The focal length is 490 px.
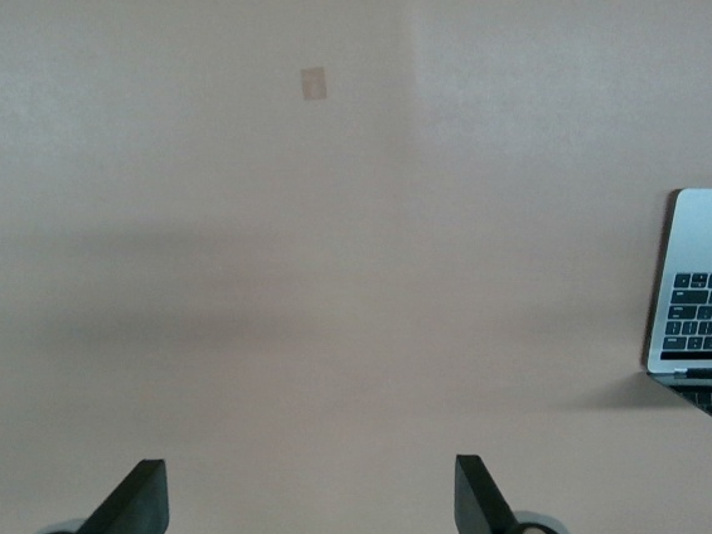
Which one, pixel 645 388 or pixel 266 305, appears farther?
pixel 645 388

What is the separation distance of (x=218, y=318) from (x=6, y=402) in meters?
0.276

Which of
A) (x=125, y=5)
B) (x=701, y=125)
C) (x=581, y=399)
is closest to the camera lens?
(x=125, y=5)

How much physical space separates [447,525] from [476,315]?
11.10 inches

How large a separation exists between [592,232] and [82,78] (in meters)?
0.549

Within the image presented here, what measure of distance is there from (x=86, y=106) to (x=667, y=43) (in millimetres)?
579

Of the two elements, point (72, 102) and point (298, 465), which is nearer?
point (72, 102)

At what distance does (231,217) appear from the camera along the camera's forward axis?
51.4 cm

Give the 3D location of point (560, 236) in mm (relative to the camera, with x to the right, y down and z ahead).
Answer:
(219, -33, 531)

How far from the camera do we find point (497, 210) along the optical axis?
522 millimetres

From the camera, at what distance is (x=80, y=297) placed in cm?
52.8

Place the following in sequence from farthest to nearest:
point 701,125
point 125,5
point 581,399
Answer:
point 581,399 > point 701,125 > point 125,5

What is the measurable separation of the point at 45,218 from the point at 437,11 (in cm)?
45.2

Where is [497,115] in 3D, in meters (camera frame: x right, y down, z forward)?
(0.142, -0.153, 0.501)

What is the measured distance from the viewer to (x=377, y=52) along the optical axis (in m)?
0.483

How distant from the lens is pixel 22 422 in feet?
1.832

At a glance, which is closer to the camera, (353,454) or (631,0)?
(631,0)

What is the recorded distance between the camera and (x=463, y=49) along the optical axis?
0.485 metres

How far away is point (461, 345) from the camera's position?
55.5 centimetres

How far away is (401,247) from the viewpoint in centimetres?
52.8

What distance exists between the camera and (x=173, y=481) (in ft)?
1.910

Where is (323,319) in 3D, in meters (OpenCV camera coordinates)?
(-0.037, 0.058, 0.542)

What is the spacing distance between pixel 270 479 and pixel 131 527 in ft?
1.657
